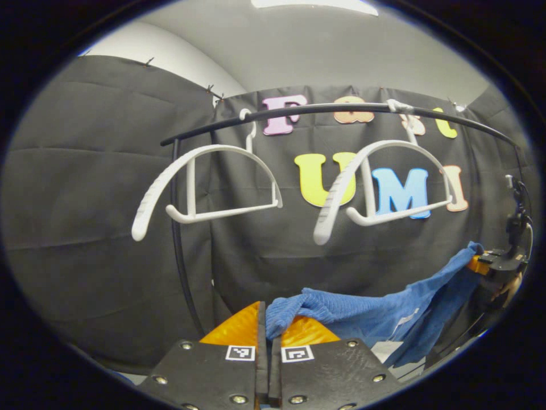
Distance of the point at 205,327 from the lens? (in metres) -> 0.745
Which lies at a shorter distance from the camera: the point at 198,289 or the point at 294,77? -> point at 198,289
Which is the more faraway one, the point at 260,80 or the point at 164,296? -> point at 260,80
What's the z-distance of the point at 364,253 from the camera? (in metres) -> 0.727
The point at 406,160 — depth? (in metres) -> 0.733
Determine the distance from the point at 294,77 to the point at 205,327. (in metres) -> 3.454
